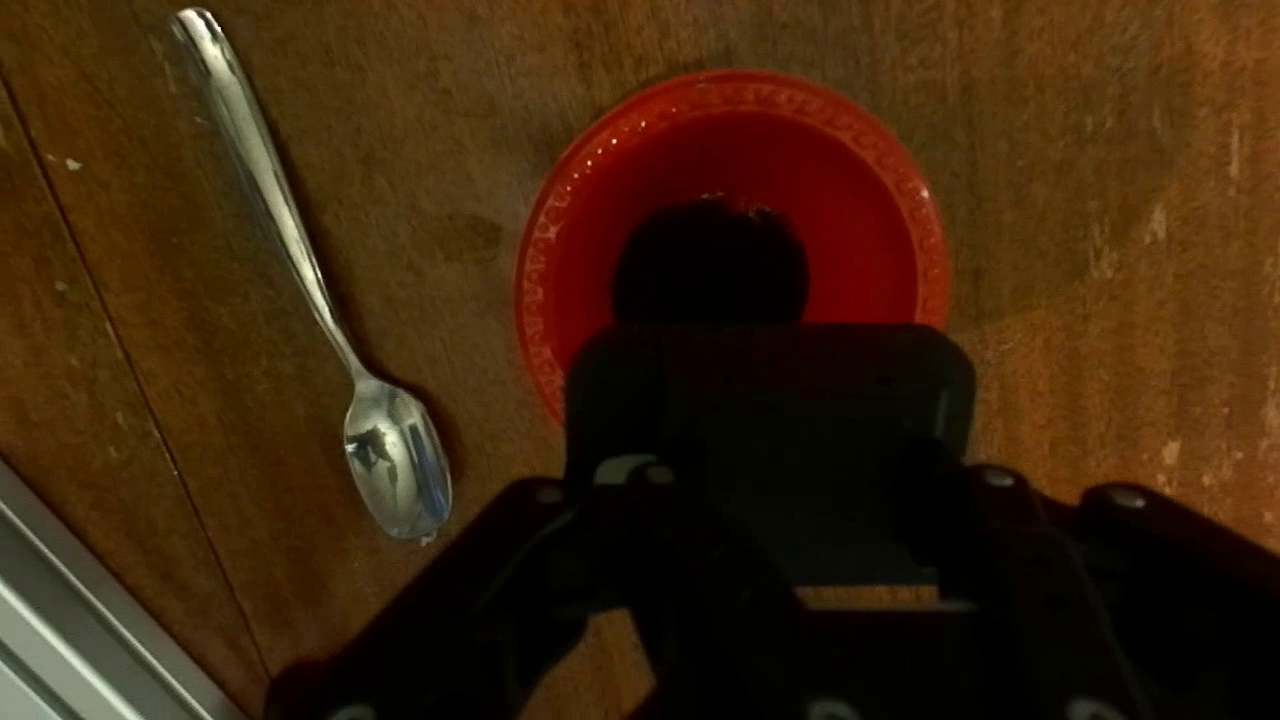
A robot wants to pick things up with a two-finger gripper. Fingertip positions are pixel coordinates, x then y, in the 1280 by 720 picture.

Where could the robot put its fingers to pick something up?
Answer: [[307, 340], [377, 317]]

